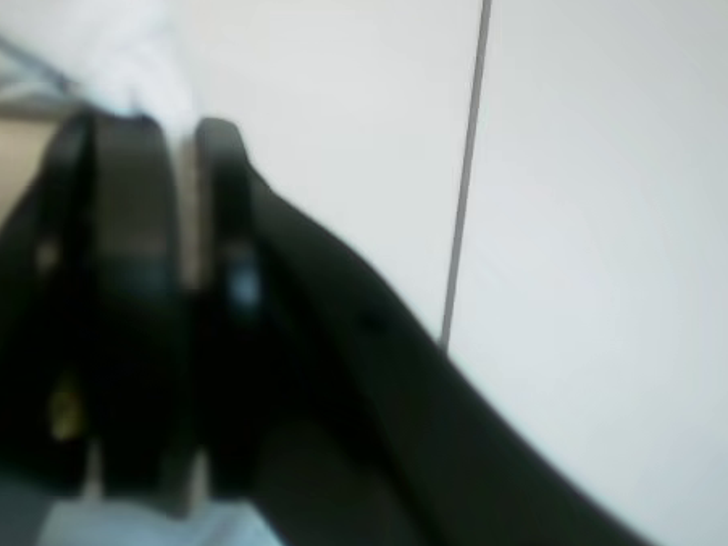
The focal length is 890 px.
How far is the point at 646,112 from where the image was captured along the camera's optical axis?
196 mm

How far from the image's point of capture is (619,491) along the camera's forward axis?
0.202m

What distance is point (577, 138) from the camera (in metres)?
0.195

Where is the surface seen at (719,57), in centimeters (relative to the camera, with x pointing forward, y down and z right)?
(19.7, -4.4, 6.9)

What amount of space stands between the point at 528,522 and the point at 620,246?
0.140 meters

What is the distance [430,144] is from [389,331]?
113 mm

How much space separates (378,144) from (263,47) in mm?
32

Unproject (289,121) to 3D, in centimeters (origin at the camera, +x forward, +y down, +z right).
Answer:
(18.7, -3.2, -1.6)

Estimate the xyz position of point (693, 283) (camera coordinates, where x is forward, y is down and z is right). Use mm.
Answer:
(200, 2, 65)

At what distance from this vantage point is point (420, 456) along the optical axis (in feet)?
0.228

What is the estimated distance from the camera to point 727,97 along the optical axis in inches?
7.80

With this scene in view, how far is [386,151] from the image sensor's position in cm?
19.0

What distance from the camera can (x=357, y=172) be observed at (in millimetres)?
190

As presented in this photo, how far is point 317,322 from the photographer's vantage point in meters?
0.084

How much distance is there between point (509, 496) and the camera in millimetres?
67
